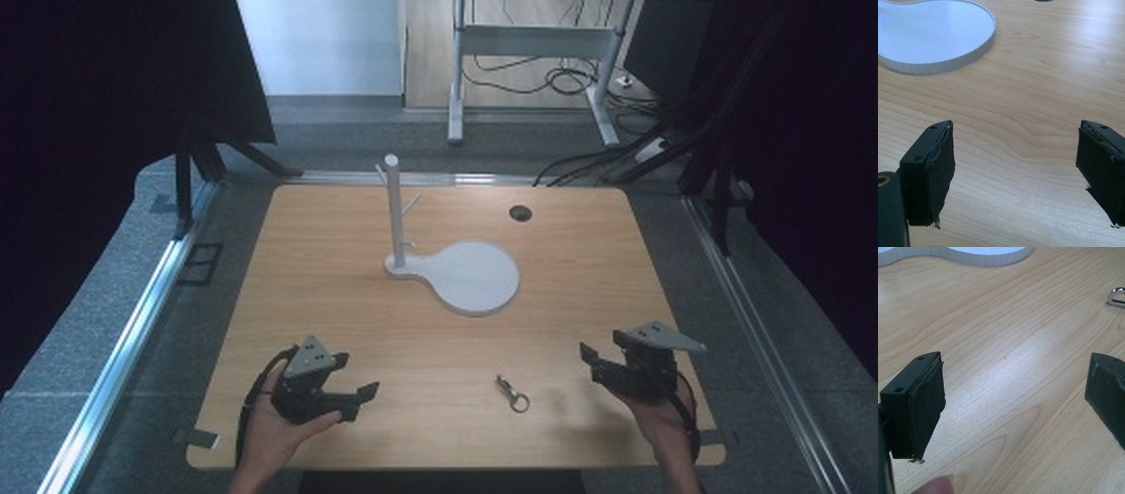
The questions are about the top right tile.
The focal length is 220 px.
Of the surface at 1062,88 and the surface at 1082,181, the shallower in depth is the surface at 1082,181.
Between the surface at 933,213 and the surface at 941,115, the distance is 6.4 inches.
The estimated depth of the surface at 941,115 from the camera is 8.9 inches.
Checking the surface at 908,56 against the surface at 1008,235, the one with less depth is the surface at 1008,235.
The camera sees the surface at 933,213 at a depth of 2.8 inches.
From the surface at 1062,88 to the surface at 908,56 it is 7.2 inches.
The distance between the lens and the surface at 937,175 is 3.0 inches.
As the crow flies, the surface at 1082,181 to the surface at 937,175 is 5.6 inches.
